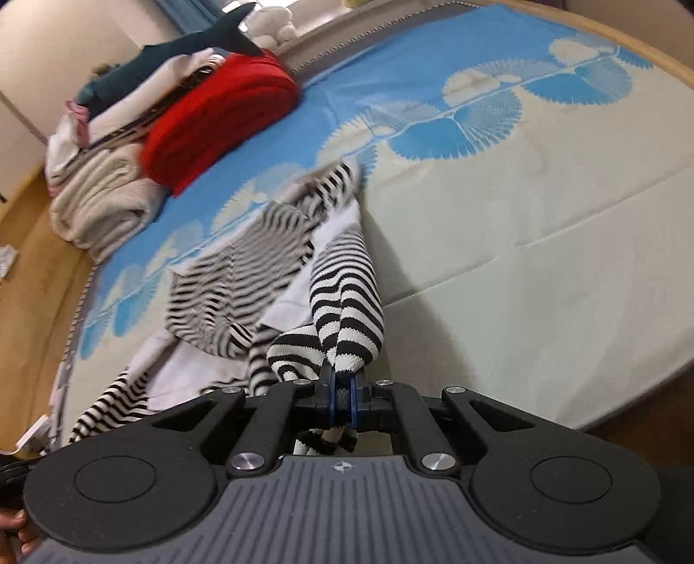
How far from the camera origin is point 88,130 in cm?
86.2

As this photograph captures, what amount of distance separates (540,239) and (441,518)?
1.148 feet

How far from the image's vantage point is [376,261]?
1.362ft

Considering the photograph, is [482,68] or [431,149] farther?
[482,68]

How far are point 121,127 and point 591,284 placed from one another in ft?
4.423

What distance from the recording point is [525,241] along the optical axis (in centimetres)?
31.9

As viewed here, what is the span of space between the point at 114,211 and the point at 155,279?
495 millimetres

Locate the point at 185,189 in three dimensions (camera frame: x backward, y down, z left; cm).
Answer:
(-100.5, -36.2, 55.0)

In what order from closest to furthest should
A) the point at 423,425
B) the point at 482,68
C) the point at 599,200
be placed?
the point at 423,425 → the point at 599,200 → the point at 482,68

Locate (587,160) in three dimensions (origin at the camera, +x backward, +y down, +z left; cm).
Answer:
(-31.6, -17.8, -33.0)

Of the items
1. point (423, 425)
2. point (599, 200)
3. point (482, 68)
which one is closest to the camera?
point (423, 425)

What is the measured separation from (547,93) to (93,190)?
145.0cm

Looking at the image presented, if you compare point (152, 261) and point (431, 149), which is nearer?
point (431, 149)

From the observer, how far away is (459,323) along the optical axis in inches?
12.44

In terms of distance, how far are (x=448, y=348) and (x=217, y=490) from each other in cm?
29.2

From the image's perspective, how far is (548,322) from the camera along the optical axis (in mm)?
266

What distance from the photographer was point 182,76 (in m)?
0.799

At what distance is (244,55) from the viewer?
87.0 centimetres

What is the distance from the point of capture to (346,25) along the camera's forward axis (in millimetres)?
1005

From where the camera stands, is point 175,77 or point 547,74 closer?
point 547,74

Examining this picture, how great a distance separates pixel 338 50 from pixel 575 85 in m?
1.004

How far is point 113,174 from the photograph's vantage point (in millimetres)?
936

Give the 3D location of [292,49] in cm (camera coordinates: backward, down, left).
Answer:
(-108.1, -102.9, 21.3)
